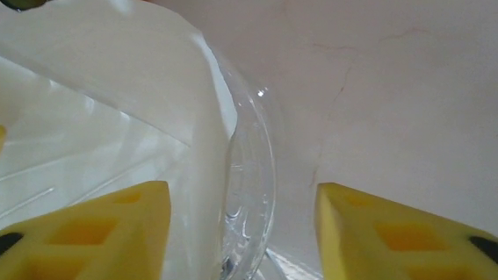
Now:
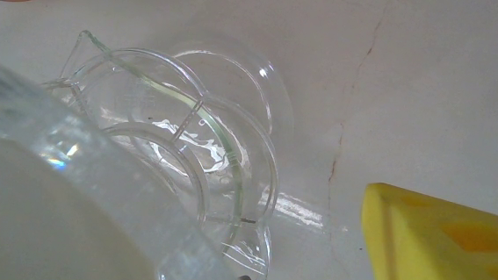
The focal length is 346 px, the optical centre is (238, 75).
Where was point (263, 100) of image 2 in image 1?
[264, 121]
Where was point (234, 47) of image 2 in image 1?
[244, 81]
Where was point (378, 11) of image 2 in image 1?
[348, 61]
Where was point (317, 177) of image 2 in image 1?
[302, 183]
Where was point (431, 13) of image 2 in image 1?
[386, 64]
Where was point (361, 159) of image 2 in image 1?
[335, 170]
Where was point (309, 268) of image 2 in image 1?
[293, 259]
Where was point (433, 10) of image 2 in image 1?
[387, 62]
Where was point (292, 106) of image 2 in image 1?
[285, 127]
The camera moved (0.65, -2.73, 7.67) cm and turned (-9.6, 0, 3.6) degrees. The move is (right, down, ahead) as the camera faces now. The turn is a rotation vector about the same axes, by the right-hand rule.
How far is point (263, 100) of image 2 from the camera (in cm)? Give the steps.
In image 1: (264, 121)
Lens distortion: small
Corrected for the turn = (264, 121) rotated by (9.6, 0, -3.6) degrees = (265, 61)
Parallax in y = 61 − 100 = -39 px
Pixels from centre = 61 − 75 = -14 px
Depth = (focal length × move down − pixels from centre × move ahead) ÷ parallax = (346 × (-2.73) − (-14) × 7.67) ÷ (-39) = (-944.58 − (-107.38)) ÷ (-39) = -837.2 ÷ (-39) = 21.5 cm
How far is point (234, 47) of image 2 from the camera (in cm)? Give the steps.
In image 1: (244, 81)
Lens distortion: small
Corrected for the turn = (244, 81) rotated by (9.6, 0, -3.6) degrees = (243, 22)
Parallax in y = 22 − 47 = -25 px
Pixels from centre = 22 − 75 = -53 px
Depth = (focal length × move down − pixels from centre × move ahead) ÷ parallax = (346 × (-2.73) − (-53) × 7.67) ÷ (-25) = (-944.58 − (-406.51)) ÷ (-25) = -538.07 ÷ (-25) = 21.5 cm
